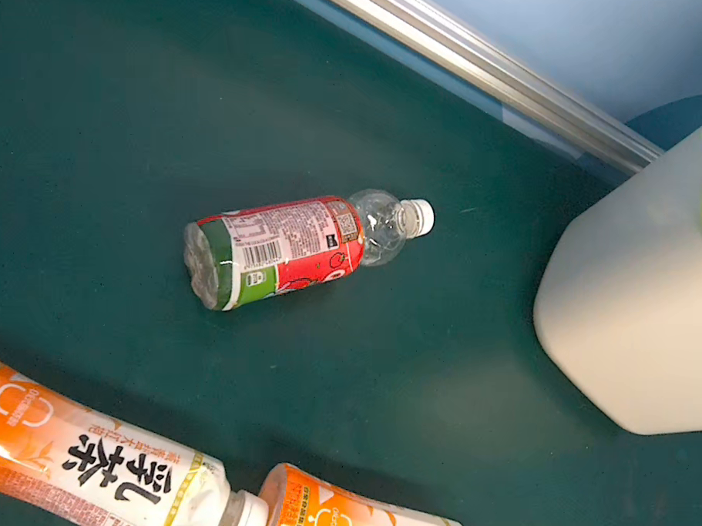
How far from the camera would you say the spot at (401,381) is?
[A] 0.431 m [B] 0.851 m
A
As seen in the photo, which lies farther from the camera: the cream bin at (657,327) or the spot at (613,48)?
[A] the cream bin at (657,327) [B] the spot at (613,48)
B
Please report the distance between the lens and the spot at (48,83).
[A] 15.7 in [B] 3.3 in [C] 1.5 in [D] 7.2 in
A
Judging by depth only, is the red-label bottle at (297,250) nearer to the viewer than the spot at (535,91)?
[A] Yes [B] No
A
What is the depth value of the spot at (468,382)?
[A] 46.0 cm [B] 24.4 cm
A
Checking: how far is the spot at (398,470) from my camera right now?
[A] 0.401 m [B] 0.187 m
A
